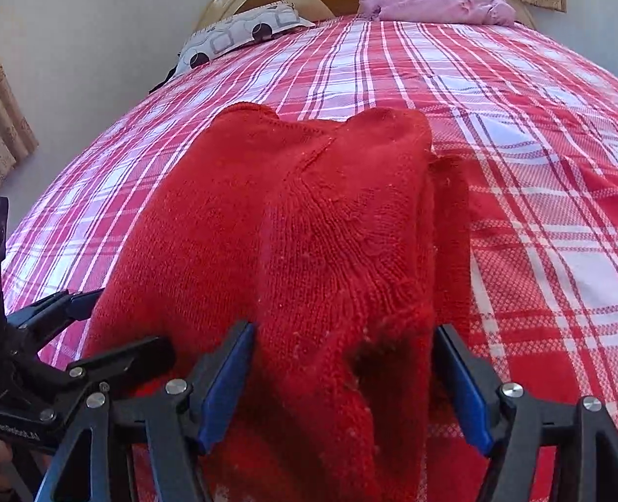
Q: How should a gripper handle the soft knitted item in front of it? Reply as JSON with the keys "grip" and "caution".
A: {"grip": "pinch a thick fold gently but firmly", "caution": "avoid snagging or stretching the knit"}
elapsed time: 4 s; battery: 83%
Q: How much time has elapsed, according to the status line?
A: 4 seconds
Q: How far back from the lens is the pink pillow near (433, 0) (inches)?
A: Roughly 27.6 inches.
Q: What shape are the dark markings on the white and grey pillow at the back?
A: The dark markings are round.
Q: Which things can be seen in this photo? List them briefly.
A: Red knitwear, bed, plaid bedspread, pillows, gripper, curtain
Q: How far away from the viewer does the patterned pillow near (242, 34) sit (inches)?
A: About 37.7 inches.
